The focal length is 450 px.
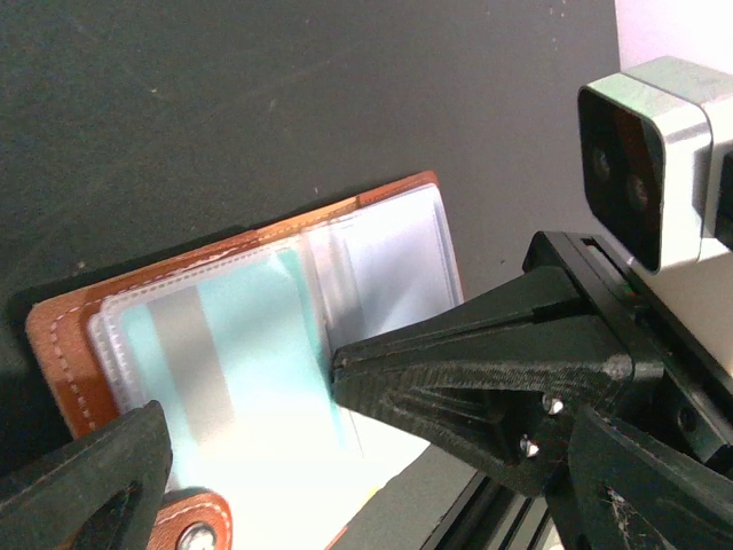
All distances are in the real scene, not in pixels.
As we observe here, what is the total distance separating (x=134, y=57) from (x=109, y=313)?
6.0 centimetres

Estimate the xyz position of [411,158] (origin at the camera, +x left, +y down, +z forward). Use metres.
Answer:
(-0.018, -0.050, 0.188)

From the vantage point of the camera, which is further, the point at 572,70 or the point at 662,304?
the point at 572,70

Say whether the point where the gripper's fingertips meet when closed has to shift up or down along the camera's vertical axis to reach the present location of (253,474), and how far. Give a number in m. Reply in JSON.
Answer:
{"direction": "down", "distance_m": 0.019}

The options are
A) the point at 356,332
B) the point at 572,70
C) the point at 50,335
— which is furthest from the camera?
the point at 572,70

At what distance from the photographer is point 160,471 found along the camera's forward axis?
92mm

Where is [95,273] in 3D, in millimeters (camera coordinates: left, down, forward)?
(59, -1, 96)

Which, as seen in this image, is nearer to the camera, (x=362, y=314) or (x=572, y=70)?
(x=362, y=314)

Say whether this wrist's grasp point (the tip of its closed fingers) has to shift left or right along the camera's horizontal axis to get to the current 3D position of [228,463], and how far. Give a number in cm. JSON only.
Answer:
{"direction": "left", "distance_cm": 3.6}

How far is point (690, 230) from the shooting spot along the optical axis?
0.099m

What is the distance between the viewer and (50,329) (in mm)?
86

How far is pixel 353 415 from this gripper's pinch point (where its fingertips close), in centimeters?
5.4

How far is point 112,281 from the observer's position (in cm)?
9.7

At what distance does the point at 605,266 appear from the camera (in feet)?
0.492

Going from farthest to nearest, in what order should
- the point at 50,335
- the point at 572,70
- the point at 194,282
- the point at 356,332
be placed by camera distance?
the point at 572,70 > the point at 356,332 > the point at 194,282 > the point at 50,335

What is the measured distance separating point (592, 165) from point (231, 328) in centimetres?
10.9

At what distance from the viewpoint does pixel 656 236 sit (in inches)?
4.08

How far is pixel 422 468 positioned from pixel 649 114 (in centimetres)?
15.4

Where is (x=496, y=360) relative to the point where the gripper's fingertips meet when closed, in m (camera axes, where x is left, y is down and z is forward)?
(-0.034, -0.011, 0.025)

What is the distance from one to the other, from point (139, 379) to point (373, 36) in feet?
0.480

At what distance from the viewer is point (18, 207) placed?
0.283 feet

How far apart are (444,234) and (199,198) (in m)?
0.106

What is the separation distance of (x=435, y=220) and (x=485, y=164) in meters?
0.076

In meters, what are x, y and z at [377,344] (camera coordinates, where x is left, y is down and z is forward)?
(-0.003, 0.020, 0.137)

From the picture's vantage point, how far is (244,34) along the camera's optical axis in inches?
4.98

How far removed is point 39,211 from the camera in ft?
0.291

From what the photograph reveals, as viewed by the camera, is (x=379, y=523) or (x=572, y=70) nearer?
(x=379, y=523)
